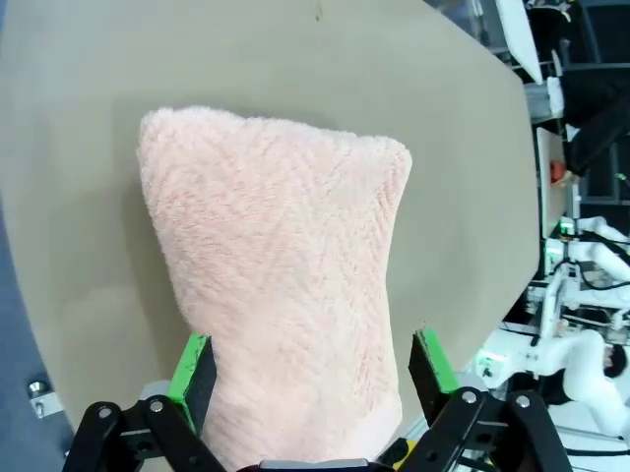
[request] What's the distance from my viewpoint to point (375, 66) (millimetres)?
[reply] 340 millimetres
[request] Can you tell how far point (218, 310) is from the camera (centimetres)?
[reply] 16.0 centimetres
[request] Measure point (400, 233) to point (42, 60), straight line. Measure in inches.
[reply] 14.0 inches
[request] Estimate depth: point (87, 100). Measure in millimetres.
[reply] 160 millimetres
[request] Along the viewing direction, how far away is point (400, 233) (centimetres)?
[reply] 38.1 centimetres
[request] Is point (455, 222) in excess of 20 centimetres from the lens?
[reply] Yes
